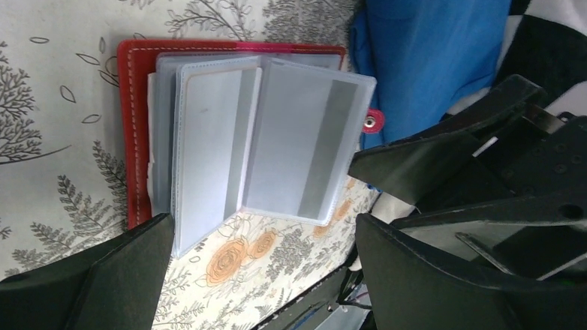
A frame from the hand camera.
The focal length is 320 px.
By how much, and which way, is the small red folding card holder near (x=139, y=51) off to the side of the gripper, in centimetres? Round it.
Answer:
left by 5 cm
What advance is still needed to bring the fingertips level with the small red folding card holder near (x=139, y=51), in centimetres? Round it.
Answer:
3 cm
